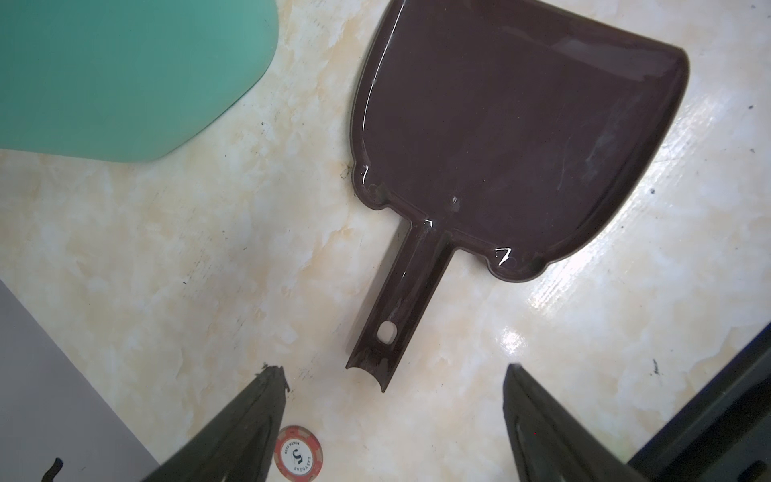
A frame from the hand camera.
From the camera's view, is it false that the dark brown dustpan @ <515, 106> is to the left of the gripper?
yes
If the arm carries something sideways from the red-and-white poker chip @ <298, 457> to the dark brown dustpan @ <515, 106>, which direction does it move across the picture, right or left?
right
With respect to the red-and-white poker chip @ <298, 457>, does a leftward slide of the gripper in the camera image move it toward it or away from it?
toward it
